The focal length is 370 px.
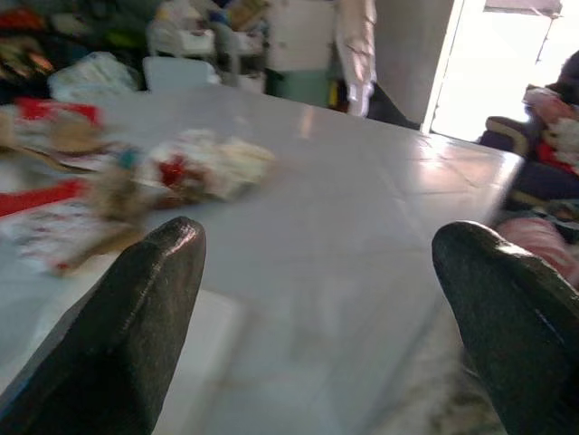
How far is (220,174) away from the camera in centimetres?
41.0

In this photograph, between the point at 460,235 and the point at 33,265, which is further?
the point at 33,265

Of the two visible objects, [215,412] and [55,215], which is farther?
[55,215]

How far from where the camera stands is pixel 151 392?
0.067 metres

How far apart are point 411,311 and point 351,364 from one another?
7.8 centimetres

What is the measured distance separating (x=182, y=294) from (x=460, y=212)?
43.3 cm

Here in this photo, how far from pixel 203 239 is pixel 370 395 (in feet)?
0.593

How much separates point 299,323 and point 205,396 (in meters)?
0.087

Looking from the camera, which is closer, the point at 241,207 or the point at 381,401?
the point at 381,401

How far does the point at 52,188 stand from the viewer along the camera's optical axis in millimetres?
395

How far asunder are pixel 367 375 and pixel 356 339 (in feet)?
0.094

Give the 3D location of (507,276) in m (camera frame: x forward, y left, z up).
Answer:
(0.072, -0.042, -0.013)

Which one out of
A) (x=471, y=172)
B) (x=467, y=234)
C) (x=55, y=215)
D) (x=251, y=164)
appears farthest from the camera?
(x=471, y=172)

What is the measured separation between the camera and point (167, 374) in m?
0.076

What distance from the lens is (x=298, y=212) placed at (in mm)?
415

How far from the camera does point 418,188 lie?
501 millimetres

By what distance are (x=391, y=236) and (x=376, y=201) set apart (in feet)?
0.254

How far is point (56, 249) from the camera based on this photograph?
31.0 cm

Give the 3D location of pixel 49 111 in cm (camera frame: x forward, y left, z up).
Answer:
(55.5, 36.2, 15.2)

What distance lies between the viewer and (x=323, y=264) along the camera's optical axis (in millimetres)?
337

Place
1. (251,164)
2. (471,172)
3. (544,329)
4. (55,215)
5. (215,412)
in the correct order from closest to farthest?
(544,329) < (215,412) < (55,215) < (251,164) < (471,172)

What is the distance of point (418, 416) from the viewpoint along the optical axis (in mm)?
223

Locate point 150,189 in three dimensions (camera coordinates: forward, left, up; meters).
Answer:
(0.353, 0.133, 0.022)
